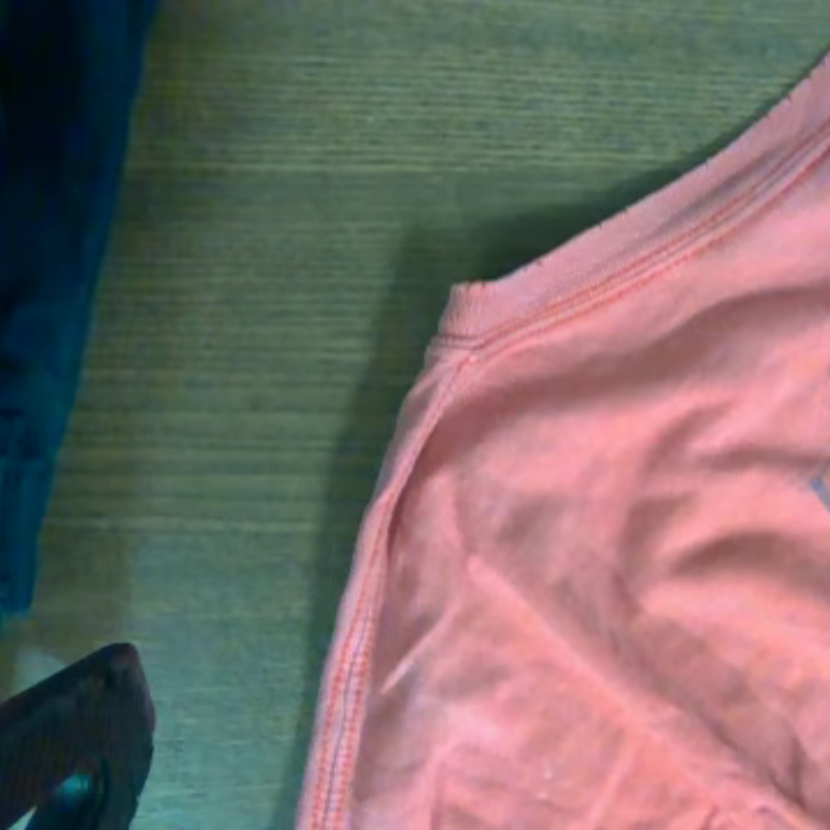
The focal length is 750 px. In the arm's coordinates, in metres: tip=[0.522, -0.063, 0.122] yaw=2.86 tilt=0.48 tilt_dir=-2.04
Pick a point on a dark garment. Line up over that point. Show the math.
Dark garment: at (33, 58)
Going straight down, the gripper lands at: (473, 537)
Gap right in the image ≈ -0.104 m
Gap up in the image ≈ 0.118 m
Image right, in the arm's axes = (cos(yaw), sin(yaw)) = (cos(2.86), sin(2.86)) = (-0.961, 0.278)
Image up, in the arm's axes = (-sin(yaw), cos(yaw)) = (-0.278, -0.961)
Move = gap right × image right + gap up × image up = -0.104 × (-0.961, 0.278) + 0.118 × (-0.278, -0.961) = (0.067, -0.142) m
Target = tip + move = (0.522, -0.063) + (0.067, -0.142) = (0.589, -0.205) m
Distance to move = √(0.067² + (-0.142)²) = 0.157 m
Lined up before moving (within 0.02 m)? 0.157 ≥ 0.02, so no
